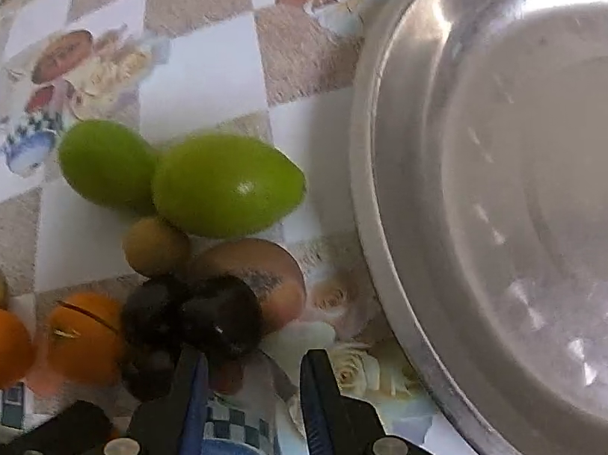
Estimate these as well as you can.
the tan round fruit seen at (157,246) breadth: 25 millimetres.
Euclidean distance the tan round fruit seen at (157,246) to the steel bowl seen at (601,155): 172 millimetres.
